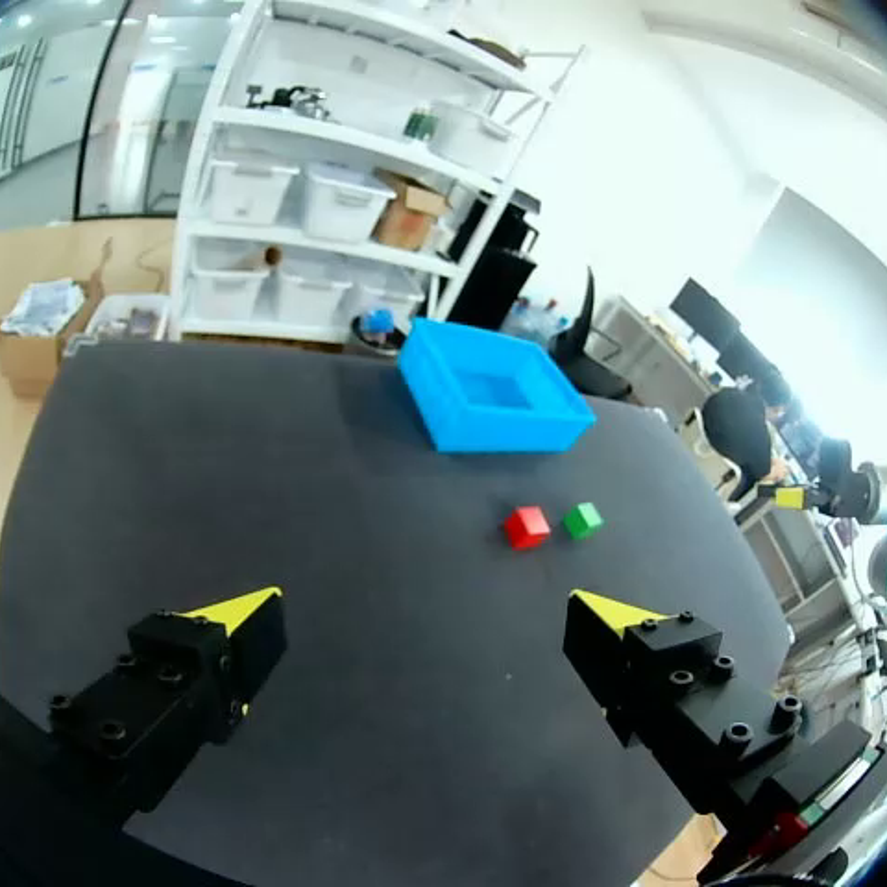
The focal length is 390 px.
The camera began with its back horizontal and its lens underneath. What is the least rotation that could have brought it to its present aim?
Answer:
52 deg
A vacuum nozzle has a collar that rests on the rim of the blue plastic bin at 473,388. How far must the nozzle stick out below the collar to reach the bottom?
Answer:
6.7 cm
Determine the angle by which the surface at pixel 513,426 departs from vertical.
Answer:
2 deg
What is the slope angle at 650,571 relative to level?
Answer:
0 deg
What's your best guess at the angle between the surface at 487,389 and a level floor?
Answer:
2 deg
